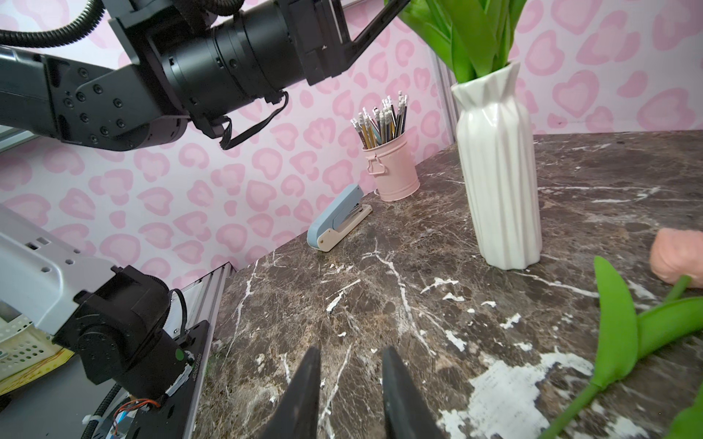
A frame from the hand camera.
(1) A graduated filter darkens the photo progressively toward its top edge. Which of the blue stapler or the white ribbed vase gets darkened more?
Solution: the white ribbed vase
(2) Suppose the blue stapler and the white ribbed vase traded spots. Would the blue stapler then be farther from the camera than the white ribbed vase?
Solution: no
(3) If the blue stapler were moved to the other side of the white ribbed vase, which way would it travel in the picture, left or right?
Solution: right
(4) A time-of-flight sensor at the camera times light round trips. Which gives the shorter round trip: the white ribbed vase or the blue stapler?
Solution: the white ribbed vase
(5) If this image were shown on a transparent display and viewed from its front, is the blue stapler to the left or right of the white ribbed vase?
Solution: left
